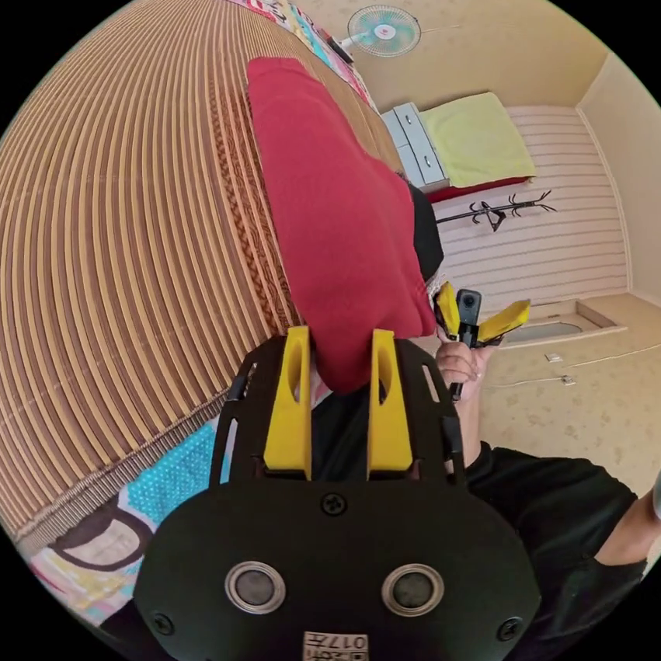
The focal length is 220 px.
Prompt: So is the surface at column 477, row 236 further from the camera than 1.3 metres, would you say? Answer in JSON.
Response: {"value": true}

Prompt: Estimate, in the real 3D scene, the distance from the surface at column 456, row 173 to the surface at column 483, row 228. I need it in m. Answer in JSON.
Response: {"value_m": 0.84}

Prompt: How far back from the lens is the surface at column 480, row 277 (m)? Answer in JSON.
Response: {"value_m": 2.61}

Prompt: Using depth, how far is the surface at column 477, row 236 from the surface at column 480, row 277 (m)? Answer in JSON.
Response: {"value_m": 0.59}

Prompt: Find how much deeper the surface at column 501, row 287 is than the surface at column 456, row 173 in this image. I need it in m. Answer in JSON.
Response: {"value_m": 0.57}

